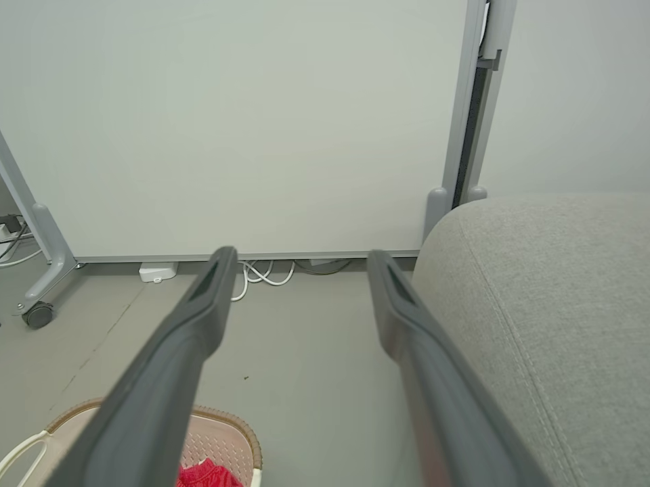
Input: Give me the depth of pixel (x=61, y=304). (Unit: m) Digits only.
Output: 0.803
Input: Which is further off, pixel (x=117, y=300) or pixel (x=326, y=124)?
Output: pixel (x=117, y=300)
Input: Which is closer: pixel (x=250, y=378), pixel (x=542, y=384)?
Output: pixel (x=542, y=384)
